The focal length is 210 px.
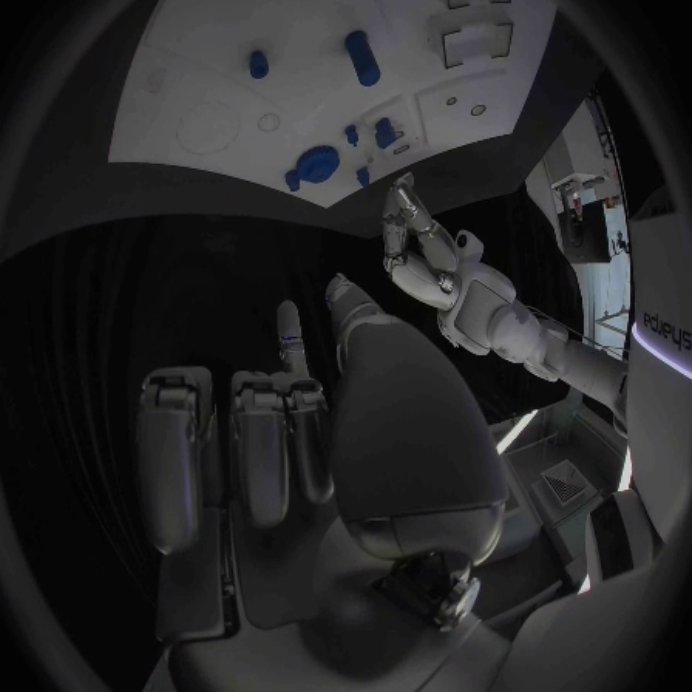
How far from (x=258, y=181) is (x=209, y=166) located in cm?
8.3

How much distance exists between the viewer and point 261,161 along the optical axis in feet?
0.692

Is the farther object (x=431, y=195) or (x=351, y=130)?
(x=431, y=195)

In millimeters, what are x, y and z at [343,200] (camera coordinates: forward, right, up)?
(430, -3, 266)

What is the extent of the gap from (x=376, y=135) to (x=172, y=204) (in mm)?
280

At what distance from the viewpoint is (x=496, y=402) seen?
3.558 ft

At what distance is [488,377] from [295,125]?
1311 millimetres

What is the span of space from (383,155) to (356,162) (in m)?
0.046

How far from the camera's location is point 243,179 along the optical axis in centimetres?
23.3

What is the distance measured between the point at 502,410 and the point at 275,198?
1.455 meters

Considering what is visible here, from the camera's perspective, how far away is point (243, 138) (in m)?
0.162

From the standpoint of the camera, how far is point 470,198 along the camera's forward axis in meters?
0.556

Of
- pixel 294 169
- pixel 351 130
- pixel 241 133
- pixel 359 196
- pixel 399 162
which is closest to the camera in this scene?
pixel 241 133

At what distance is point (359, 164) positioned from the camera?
0.292 metres

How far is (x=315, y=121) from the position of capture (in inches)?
7.05

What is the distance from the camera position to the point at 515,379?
103.3 centimetres

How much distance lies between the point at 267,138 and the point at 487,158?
0.429m

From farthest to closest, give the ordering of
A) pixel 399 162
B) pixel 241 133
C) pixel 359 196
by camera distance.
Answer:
pixel 359 196, pixel 399 162, pixel 241 133

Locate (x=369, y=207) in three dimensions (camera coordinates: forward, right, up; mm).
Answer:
(521, 68, 302)

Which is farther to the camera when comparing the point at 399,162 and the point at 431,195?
the point at 431,195

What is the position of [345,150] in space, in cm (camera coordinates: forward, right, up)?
(24.8, 0.1, 22.4)

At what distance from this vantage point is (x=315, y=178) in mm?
265
